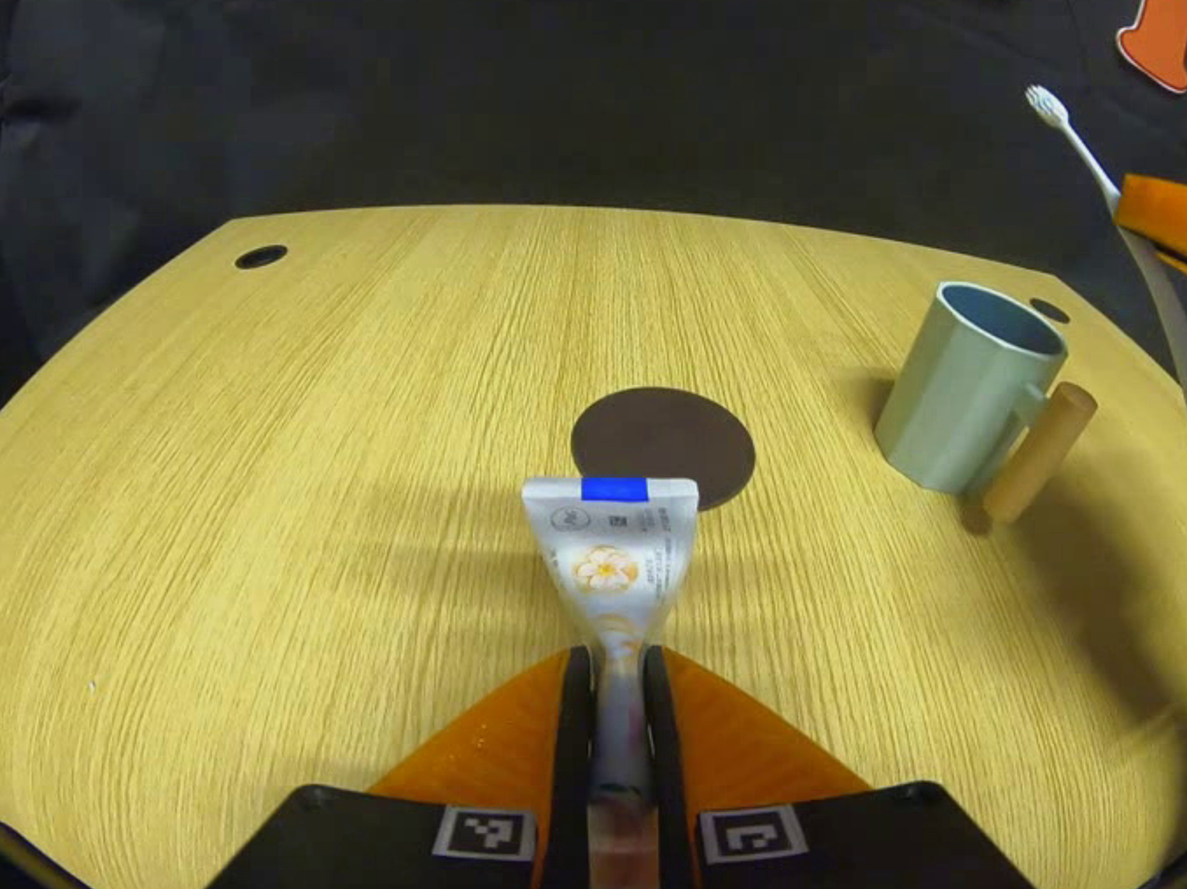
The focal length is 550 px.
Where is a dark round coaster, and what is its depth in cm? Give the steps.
Location: (657, 431)
Edge pixels: (578, 417), (751, 467)
Apparent span = √((751 - 578)² + (467 - 417)²) = 180 px
Actual span ≈ 9.6 cm
Distance = focal length × actual span / apparent span = 550 × 9.6 / 180 = 29.3 cm
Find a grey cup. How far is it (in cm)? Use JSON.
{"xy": [984, 361], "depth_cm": 21.0}
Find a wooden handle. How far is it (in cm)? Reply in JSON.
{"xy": [1070, 410], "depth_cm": 17.1}
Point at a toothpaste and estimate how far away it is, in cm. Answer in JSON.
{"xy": [610, 524], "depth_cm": 14.1}
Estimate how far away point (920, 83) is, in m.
0.453
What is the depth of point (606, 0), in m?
0.395
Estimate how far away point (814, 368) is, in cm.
35.9
